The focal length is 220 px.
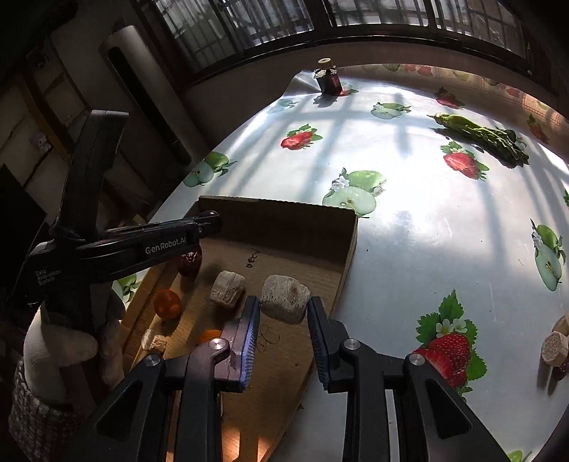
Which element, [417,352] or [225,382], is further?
[417,352]

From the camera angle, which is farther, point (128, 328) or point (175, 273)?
point (175, 273)

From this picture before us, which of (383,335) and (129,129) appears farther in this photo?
(129,129)

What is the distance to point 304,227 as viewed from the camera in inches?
8.36

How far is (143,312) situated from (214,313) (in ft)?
0.331

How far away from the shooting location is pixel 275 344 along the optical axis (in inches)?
6.53

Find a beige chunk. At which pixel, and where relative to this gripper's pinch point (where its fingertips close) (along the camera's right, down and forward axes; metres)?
[228, 288], offset (-0.047, 0.001, 0.054)

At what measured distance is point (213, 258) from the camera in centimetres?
24.2

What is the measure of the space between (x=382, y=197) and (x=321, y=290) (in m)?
0.123

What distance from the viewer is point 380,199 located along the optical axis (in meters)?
0.215

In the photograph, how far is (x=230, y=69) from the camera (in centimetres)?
111.4

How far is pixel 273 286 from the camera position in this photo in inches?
4.57

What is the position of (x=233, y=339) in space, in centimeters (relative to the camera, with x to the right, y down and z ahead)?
(-2.0, 3.9, 8.2)

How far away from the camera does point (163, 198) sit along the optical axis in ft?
6.075

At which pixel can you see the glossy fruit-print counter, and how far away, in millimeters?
[427, 220], 181 millimeters

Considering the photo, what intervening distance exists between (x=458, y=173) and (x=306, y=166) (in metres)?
0.211

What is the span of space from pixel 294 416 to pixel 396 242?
173mm

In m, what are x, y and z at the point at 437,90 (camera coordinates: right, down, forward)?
(0.365, -0.362, 0.310)

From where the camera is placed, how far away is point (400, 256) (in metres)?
0.173
